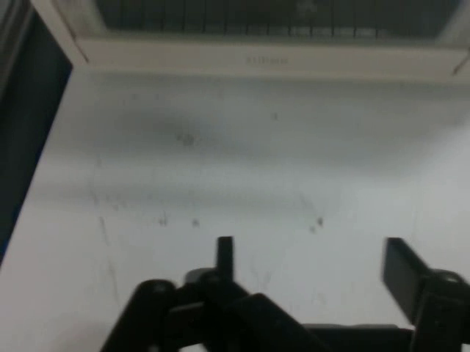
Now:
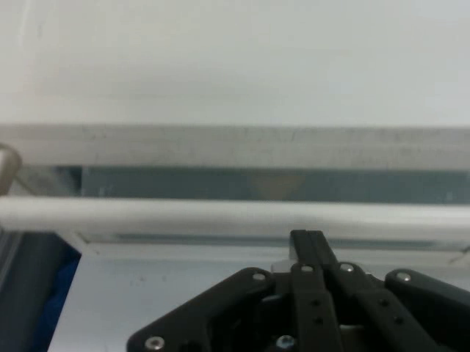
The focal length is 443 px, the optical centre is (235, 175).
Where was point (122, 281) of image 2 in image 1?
[108, 103]
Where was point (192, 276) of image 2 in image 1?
[181, 99]
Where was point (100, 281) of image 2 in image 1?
[86, 102]
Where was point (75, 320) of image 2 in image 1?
[60, 138]
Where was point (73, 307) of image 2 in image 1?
[58, 125]
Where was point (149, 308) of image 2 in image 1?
[136, 127]
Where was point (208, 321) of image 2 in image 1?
on the gripper
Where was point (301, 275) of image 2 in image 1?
on the gripper
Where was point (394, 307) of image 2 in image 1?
on the gripper
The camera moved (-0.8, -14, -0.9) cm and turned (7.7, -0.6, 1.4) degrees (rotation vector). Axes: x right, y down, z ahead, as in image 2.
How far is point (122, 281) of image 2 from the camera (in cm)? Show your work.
In image 1: (108, 103)
Lens distortion: small
Corrected for the turn = (108, 103) rotated by (-7.7, 0.6, -1.4) degrees = (114, 166)
Disparity in y = 166 - 281 = -115 px
Pixels from centre = 166 - 175 = -9 px
Depth = (focal length × move down - pixels from centre × move ahead) / disparity = (443 × (-14) - (-9) × (-0.9)) / (-115) = (-6202 - 8.1) / (-115) = -6210.1 / (-115) = 54.0 cm
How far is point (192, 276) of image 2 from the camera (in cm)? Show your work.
In image 1: (181, 99)
Lens distortion: small
Corrected for the turn = (181, 99) rotated by (-7.7, 0.6, -1.4) degrees = (185, 161)
Disparity in y = 161 - 276 = -115 px
Pixels from centre = 161 - 175 = -14 px
Depth = (focal length × move down - pixels from centre × move ahead) / disparity = (443 × (-14) - (-14) × (-0.9)) / (-115) = (-6202 - 12.6) / (-115) = -6214.6 / (-115) = 54.0 cm
